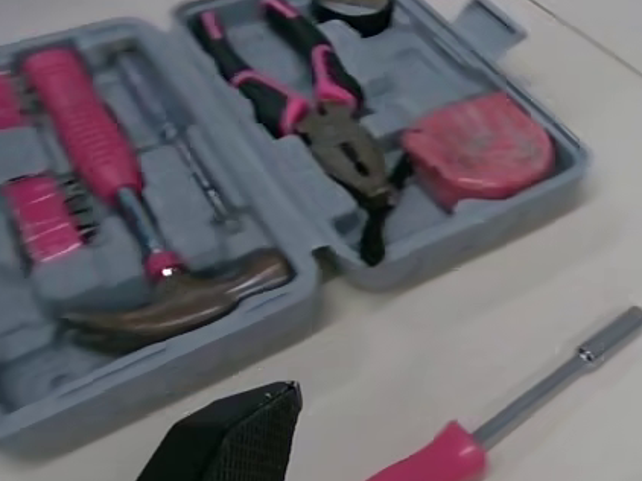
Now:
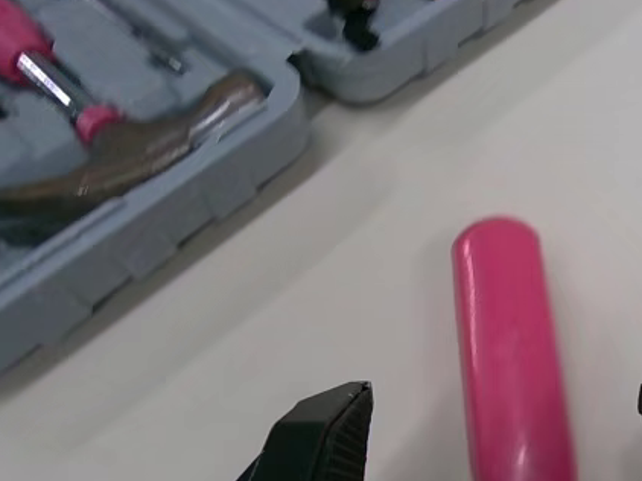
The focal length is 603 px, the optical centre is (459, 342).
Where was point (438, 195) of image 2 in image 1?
[400, 378]
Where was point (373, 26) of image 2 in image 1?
[386, 231]
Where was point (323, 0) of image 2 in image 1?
[353, 201]
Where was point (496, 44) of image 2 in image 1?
[478, 259]
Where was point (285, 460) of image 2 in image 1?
on the gripper
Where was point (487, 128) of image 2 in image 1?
[451, 330]
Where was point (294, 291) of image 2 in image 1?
hidden
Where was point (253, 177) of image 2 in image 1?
[265, 339]
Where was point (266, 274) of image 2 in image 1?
hidden
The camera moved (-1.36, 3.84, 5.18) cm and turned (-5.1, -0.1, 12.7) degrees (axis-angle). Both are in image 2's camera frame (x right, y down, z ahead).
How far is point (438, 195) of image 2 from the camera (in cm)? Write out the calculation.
Same point in image 1: (400, 378)
Lens distortion: small
Corrected for the turn = (400, 378) rotated by (5.1, 0.1, -12.7) degrees = (405, 337)
Shift in y = 337 − 195 = 142 px
Pixels from centre = 337 − 342 = -5 px
Depth = (focal length × move down − pixels from centre × move ahead) / shift = (603 × 3.84 − (-5) × 5.18) / 142 = (2315.52 − (-25.9)) / 142 = 2341.42 / 142 = 16.5 cm
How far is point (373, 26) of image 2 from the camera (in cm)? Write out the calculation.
Same point in image 1: (386, 231)
Lens distortion: small
Corrected for the turn = (386, 231) rotated by (5.1, 0.1, -12.7) degrees = (357, 194)
Shift in y = 194 − 26 = 168 px
Pixels from centre = 194 − 342 = -148 px
Depth = (focal length × move down − pixels from centre × move ahead) / shift = (603 × 3.84 − (-148) × 5.18) / 168 = (2315.52 − (-766.64)) / 168 = 3082.16 / 168 = 18.3 cm
